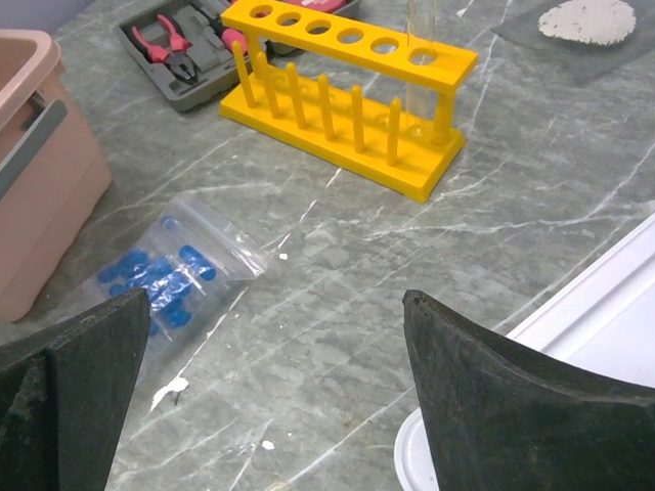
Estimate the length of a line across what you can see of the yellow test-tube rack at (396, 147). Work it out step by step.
Real size ≈ 20.4 cm
Edge pixels: (237, 71), (456, 129)
Apparent size = √((456 − 237)² + (129 − 71)²) = 227 px
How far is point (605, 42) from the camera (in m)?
0.41
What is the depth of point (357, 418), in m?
0.29
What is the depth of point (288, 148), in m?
0.43
